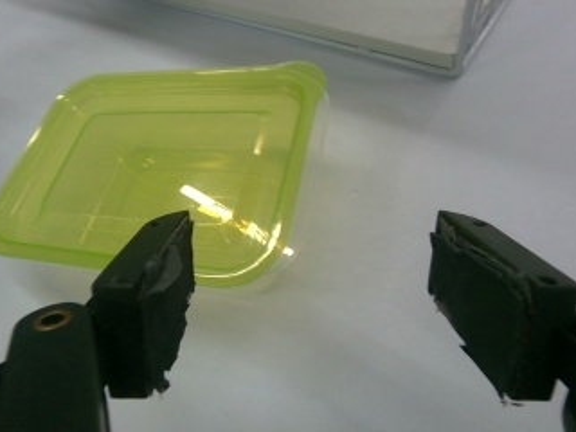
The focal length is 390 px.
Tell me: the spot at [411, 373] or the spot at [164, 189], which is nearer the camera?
The spot at [411, 373].
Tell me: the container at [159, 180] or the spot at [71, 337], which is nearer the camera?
The spot at [71, 337].
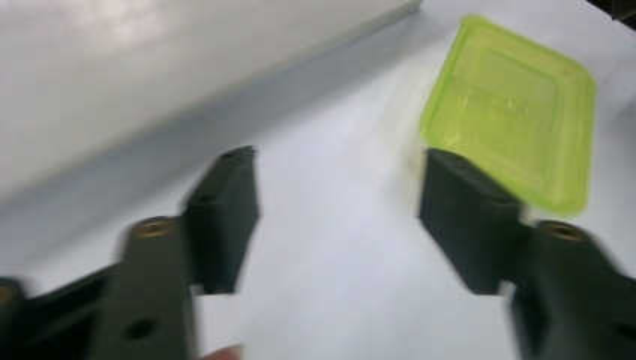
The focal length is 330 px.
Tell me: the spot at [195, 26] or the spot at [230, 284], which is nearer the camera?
The spot at [230, 284].
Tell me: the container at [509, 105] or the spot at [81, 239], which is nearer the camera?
The spot at [81, 239].
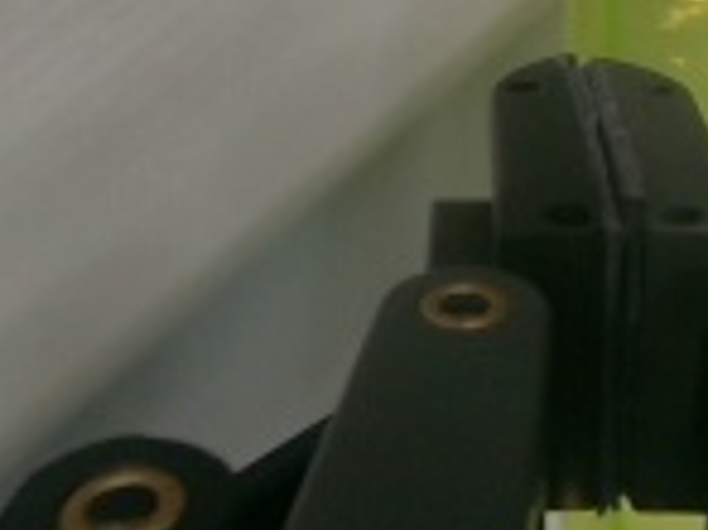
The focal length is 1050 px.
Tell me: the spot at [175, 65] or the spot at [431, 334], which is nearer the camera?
The spot at [431, 334].
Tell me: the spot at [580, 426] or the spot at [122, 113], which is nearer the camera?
The spot at [580, 426].
